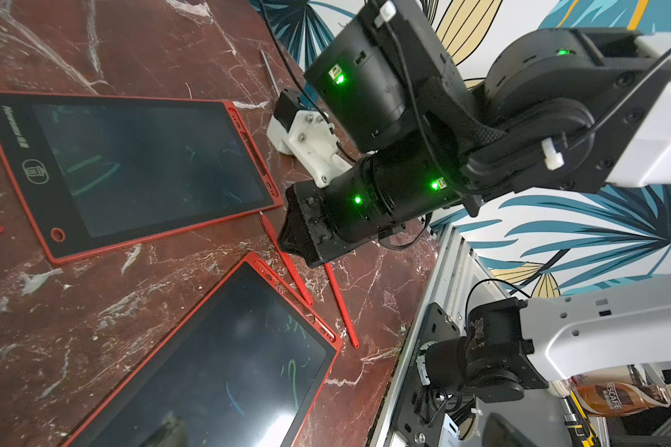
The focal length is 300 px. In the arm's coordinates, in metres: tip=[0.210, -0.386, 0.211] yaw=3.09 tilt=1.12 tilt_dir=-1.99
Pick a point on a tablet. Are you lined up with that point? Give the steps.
Tablet: at (126, 171)
Where the gripper would land if it went straight down: (184, 437)
Offset right in the image ~ -0.099 m
Offset up in the image ~ 0.199 m
Image right, in the arm's axes = (cos(yaw), sin(yaw)) = (cos(3.09), sin(3.09)) = (-0.999, 0.052)
Image up, in the arm's axes = (-sin(yaw), cos(yaw)) = (-0.052, -0.999)
Move = offset right * image right + offset up * image up = -0.099 * (-0.999, 0.052) + 0.199 * (-0.052, -0.999) = (0.089, -0.204) m
Target = tip + move = (0.210, -0.386) + (0.089, -0.204) = (0.299, -0.590) m
Length of the move = sqrt(0.089**2 + (-0.204)**2) = 0.223 m
Lined up (within 0.02 m)? 0.223 >= 0.02, so no
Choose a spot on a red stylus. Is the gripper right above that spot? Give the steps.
Red stylus: at (265, 222)
Where the gripper would land if it went straight down: (184, 437)
Offset right in the image ~ 0.040 m
Offset up in the image ~ 0.204 m
Image right, in the arm's axes = (cos(yaw), sin(yaw)) = (cos(3.09), sin(3.09)) = (-0.999, 0.052)
Image up, in the arm's axes = (-sin(yaw), cos(yaw)) = (-0.052, -0.999)
Move = offset right * image right + offset up * image up = 0.040 * (-0.999, 0.052) + 0.204 * (-0.052, -0.999) = (-0.051, -0.202) m
Target = tip + move = (0.210, -0.386) + (-0.051, -0.202) = (0.159, -0.588) m
Length of the move = sqrt((-0.051)**2 + (-0.202)**2) = 0.208 m
Lined up (within 0.02 m)? 0.208 >= 0.02, so no
